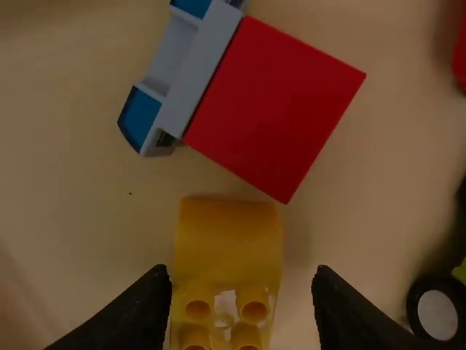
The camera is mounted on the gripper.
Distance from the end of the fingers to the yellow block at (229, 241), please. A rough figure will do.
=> Around 2 cm
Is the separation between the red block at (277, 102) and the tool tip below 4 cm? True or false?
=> False
